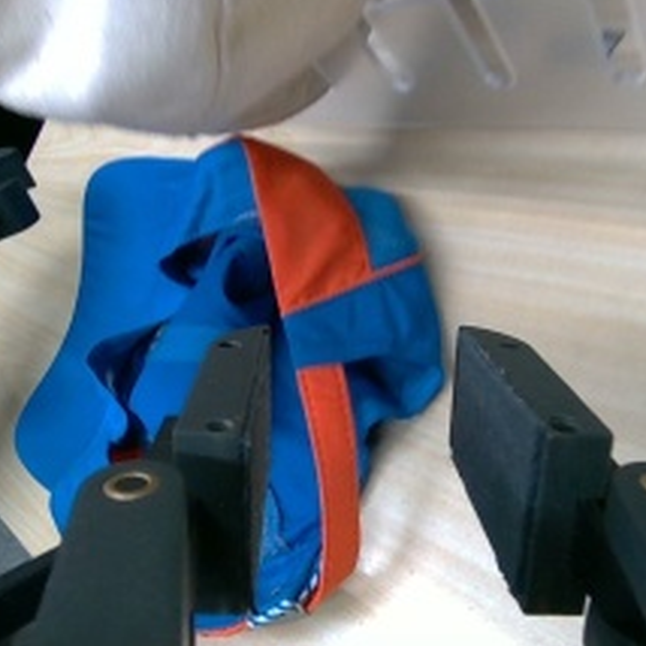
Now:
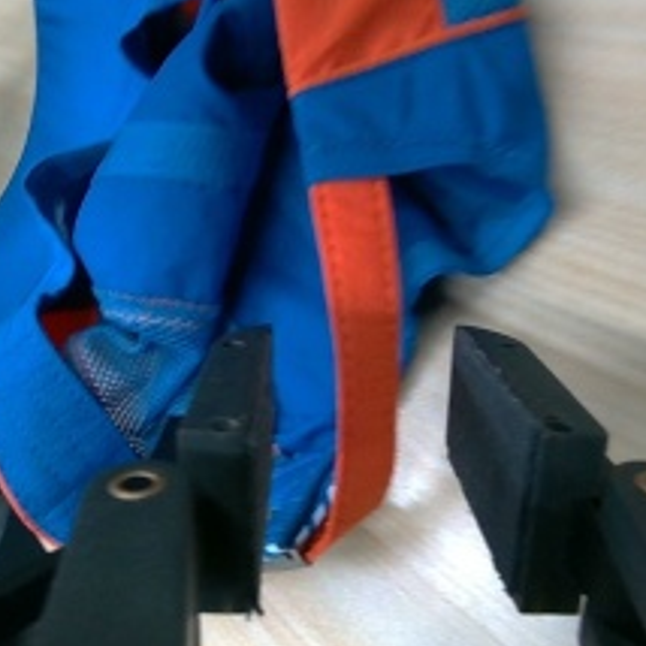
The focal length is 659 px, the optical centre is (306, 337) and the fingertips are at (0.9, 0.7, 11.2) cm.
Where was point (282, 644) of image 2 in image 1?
out of view
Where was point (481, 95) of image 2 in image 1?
[395, 311]
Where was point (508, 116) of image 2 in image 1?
[412, 322]
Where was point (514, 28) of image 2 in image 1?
[415, 270]
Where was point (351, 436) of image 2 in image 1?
[331, 521]
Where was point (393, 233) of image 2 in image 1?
[349, 397]
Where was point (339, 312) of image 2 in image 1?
[318, 447]
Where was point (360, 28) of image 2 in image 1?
[322, 272]
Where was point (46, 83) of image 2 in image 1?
[91, 278]
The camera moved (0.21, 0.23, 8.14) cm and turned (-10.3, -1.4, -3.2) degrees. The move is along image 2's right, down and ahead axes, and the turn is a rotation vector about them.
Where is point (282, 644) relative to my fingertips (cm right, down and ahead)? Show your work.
Match in image 1: out of view, so can't triangulate
Estimated depth ≈ 15.5 cm
Right of the camera = (x - centre x) * depth / focal length = (282 - 306) * 15.5 / 659 = -0.6 cm
Down from the camera = (y - centre y) * depth / focal length = (644 - 337) * 15.5 / 659 = 7.2 cm
From the fingertips = (right, down, depth) - fingertips = (-0.6, 7.2, 15.5) - (0.9, 0.7, 11.2) = (-1.5, 6.5, 4.3) cm
Between the fingers? no
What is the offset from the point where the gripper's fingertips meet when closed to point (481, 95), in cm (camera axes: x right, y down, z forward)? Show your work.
Match in image 1: (395, 311)
Lens distortion: small
Without the rotation = (395, 311) rotated by (10.3, 1.4, 3.2) degrees = (418, 196)
Disparity in y = 196 - 95 = 101 px
Pixels from centre = 196 - 337 = -141 px
Depth = (focal length * move down - pixels from centre * move ahead) / disparity = (659 * 0.23 - (-141) * 8.14) / 101 = (151.57 - (-1147.74)) / 101 = 1299.31 / 101 = 12.9 cm
Right of the camera = (x - centre x) * depth / focal length = (481 - 306) * 12.9 / 659 = 3.4 cm
Down from the camera = (y - centre y) * depth / focal length = (95 - 337) * 12.9 / 659 = -4.7 cm
From the fingertips = (right, down, depth) - fingertips = (3.4, -4.7, 12.9) - (0.9, 0.7, 11.2) = (2.5, -5.4, 1.7) cm
Between the fingers? no
